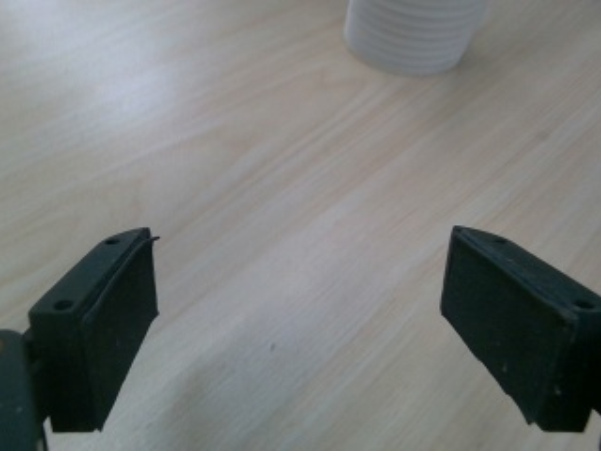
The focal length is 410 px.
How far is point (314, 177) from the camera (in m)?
0.184
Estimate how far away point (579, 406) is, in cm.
6.7
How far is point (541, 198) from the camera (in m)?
0.182
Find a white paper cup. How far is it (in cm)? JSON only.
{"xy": [410, 34], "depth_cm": 21.3}
